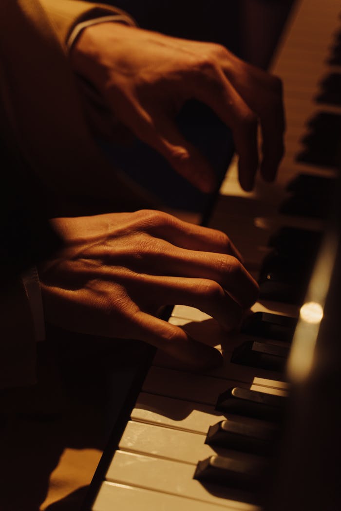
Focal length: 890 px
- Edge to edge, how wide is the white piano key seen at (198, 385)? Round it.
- 2 cm
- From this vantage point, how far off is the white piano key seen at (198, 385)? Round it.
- 75 cm
